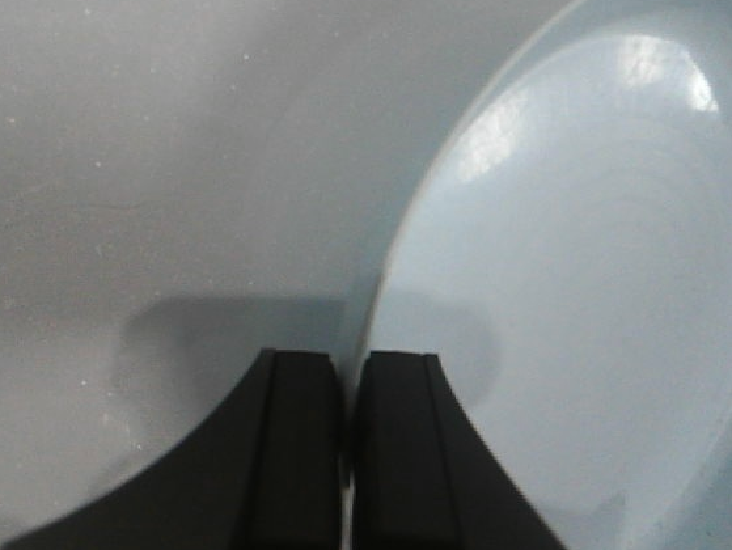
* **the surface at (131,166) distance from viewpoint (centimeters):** 13.4
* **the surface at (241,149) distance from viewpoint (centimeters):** 14.2
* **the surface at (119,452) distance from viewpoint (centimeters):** 15.2
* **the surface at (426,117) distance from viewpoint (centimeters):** 15.5
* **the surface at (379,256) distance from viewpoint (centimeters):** 16.1
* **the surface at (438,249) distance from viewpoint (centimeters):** 15.0
